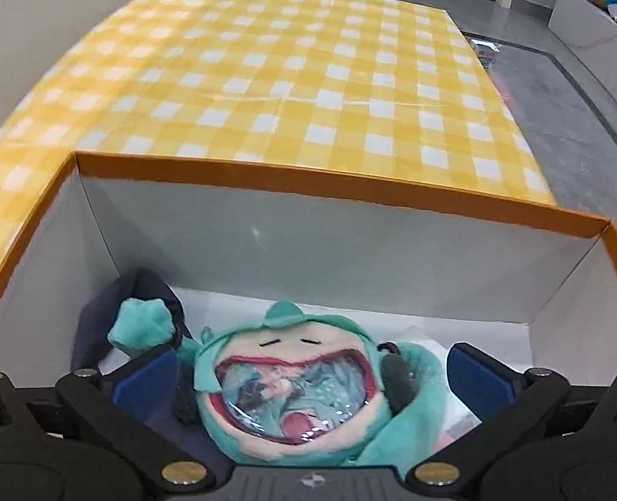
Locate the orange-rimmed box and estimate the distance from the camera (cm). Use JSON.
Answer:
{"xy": [339, 196], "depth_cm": 19.8}

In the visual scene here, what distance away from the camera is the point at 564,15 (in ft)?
5.640

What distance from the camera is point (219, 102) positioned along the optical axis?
16.29 inches

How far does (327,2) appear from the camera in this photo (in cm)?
62.3

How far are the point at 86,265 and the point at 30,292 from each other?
2.14 inches

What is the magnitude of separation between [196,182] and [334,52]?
38.4 centimetres

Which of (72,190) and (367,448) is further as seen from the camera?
(72,190)

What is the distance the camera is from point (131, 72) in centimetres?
44.7

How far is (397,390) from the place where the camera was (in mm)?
183

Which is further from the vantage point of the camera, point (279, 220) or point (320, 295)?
point (320, 295)

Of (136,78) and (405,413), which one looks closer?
(405,413)

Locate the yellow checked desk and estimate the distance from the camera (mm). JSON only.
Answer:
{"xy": [275, 75], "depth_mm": 454}

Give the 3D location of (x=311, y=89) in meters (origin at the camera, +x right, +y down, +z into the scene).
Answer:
(0.003, -0.171, 0.437)

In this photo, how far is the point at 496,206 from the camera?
7.56 inches

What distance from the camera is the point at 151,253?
24.1 cm

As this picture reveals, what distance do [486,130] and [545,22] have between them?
2243 mm

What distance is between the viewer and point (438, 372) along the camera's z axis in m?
0.195

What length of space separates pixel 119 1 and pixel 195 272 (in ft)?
2.254

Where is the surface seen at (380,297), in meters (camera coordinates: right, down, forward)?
(0.043, 0.028, 0.256)

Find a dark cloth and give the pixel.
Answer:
(102, 322)

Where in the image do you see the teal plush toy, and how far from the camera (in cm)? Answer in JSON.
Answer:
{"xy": [292, 397], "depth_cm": 19.2}
